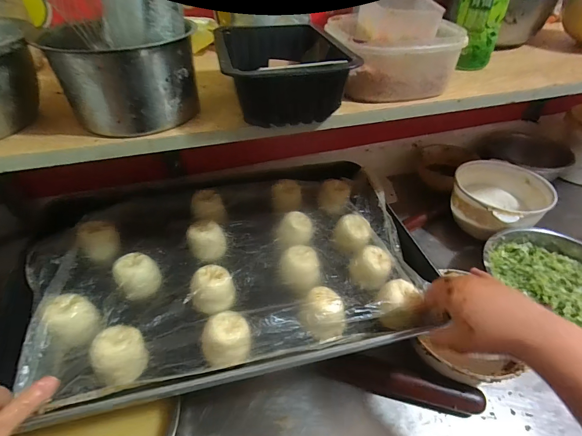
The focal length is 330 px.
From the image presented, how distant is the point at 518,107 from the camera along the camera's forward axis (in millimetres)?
916

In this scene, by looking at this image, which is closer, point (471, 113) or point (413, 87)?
point (413, 87)

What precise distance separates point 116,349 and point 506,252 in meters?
0.680

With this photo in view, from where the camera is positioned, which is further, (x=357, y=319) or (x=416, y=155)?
(x=416, y=155)

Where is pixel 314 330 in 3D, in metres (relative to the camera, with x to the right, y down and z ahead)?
(0.030, 0.141, 0.417)

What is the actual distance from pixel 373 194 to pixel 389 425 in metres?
0.359

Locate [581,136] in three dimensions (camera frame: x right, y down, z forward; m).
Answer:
(0.738, -0.208, 0.846)

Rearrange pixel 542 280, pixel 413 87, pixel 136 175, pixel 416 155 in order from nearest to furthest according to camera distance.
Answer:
1. pixel 413 87
2. pixel 542 280
3. pixel 136 175
4. pixel 416 155

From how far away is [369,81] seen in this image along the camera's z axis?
1.272ft

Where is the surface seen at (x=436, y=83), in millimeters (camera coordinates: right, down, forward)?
(175, -163, 401)

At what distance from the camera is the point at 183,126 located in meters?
0.359

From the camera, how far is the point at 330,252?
50.4 cm

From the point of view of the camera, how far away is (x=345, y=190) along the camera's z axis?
63.1 centimetres

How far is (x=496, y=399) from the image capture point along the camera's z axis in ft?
1.593

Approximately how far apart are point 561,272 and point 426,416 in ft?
1.236

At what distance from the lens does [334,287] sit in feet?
1.507

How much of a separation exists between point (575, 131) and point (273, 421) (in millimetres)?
998

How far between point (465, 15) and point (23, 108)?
0.559m

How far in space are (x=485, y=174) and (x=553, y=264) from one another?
0.768 ft

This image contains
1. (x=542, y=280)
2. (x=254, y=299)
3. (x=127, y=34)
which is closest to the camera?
(x=127, y=34)

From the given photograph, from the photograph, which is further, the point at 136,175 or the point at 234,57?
the point at 136,175

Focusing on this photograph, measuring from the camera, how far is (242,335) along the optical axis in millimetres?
407

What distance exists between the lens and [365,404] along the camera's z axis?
0.483m
